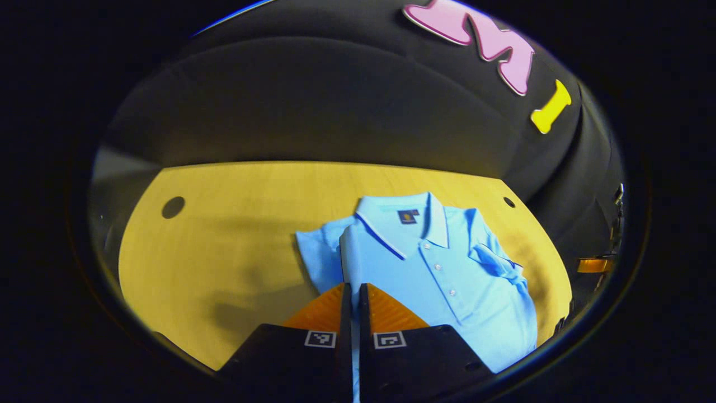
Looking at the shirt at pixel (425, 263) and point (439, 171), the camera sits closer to the shirt at pixel (425, 263).
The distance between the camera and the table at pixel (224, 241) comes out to 17.4cm.
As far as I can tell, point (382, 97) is 21.1cm from the camera.
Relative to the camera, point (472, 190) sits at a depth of 43.6cm.
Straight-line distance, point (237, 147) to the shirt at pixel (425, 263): 35.7cm.
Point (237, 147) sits 24.0cm from the camera.
